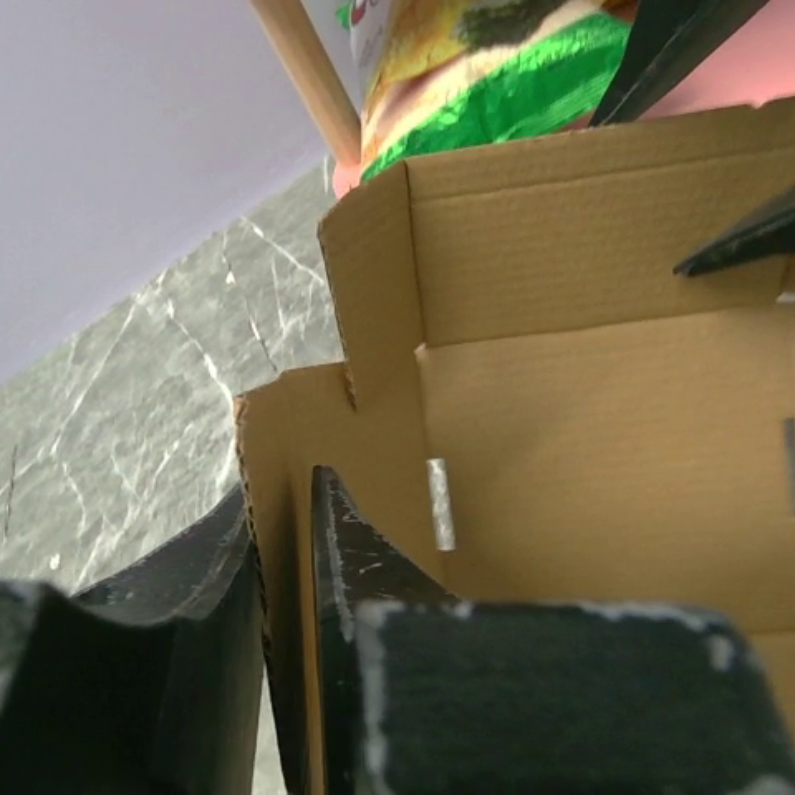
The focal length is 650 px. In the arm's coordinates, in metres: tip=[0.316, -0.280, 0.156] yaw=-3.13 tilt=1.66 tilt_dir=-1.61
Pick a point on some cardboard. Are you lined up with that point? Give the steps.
Cardboard: at (638, 423)
Spot straight below the gripper: (476, 697)
Error right in the picture: about 0.078 m
Error up in the picture: about 0.036 m
Picture right, in the arm's axes = (cos(yaw), sin(yaw)) = (cos(-3.13), sin(-3.13)) = (-1.000, -0.012)
Picture up, in the arm's axes = (-sin(yaw), cos(yaw)) = (0.012, -1.000)
Move = error right * picture right + error up * picture up = 0.078 * (-1.000, -0.012) + 0.036 * (0.012, -1.000) = (-0.078, -0.037) m
New position = tip + move = (0.316, -0.280) + (-0.078, -0.037) = (0.238, -0.317) m
Length of the move = sqrt((-0.078)^2 + (-0.037)^2) = 0.086 m
Lined up (within 0.02 m)? 0.086 >= 0.02, so no
